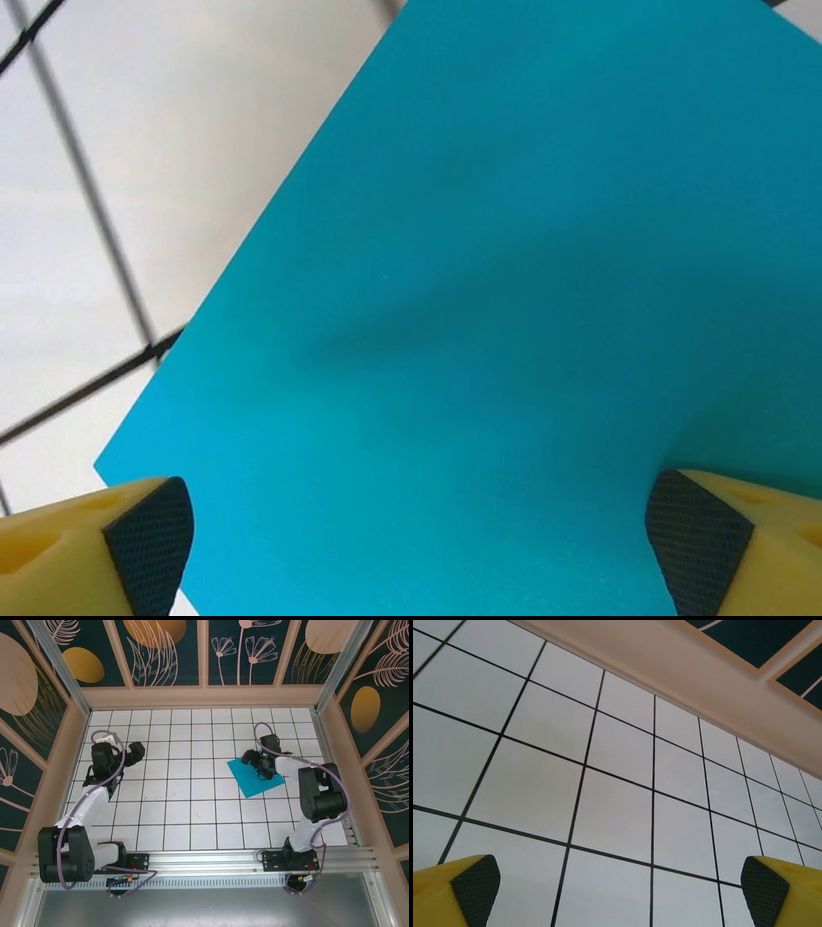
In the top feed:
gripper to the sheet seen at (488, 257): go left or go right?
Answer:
Right.
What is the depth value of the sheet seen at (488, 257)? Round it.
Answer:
4 inches.
